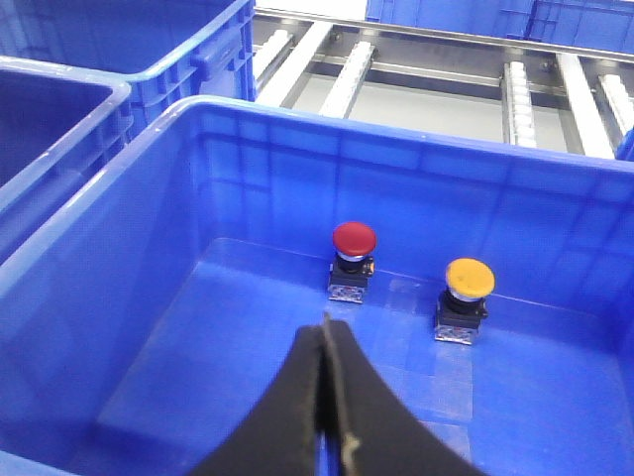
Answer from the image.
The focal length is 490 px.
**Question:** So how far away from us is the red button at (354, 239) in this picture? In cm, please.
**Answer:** Roughly 42.5 centimetres

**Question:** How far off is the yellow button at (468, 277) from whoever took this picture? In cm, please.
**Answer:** Roughly 39.7 centimetres

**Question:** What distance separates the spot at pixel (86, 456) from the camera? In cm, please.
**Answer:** Roughly 35.4 centimetres

